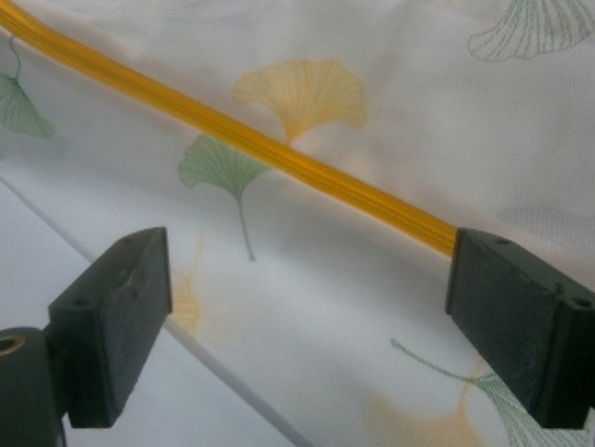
Estimate the real-world distance between the spot at pixel 237,382 and the spot at pixel 231,187.
[1] 4.2cm [2] 2.0cm [3] 8.6cm [4] 1.0cm
Answer:
[3]
Identify whichever of the spot at pixel 231,187 and the spot at pixel 237,382 lies farther from the camera.
[1] the spot at pixel 237,382 [2] the spot at pixel 231,187
Answer:
[2]
Give me the depth of the spot at pixel 264,54.
[1] 25.8cm [2] 7.0cm [3] 16.7cm [4] 10.8cm
Answer:
[3]
What depth does the camera see the spot at pixel 298,185 at?
[1] 17.5cm [2] 10.5cm [3] 48.8cm [4] 29.2cm
Answer:
[1]
Camera distance of the spot at pixel 352,121?
[1] 16.6cm [2] 8.2cm
Answer:
[1]
The spot at pixel 374,425 is less than 20cm from camera, true?
[1] No [2] Yes
Answer:
[2]
